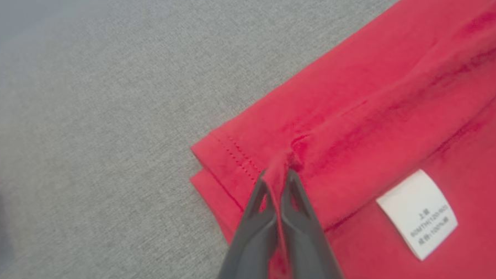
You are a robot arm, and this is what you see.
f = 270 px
- the white care label physical width: 0.026 m
- the white care label camera depth: 0.118 m
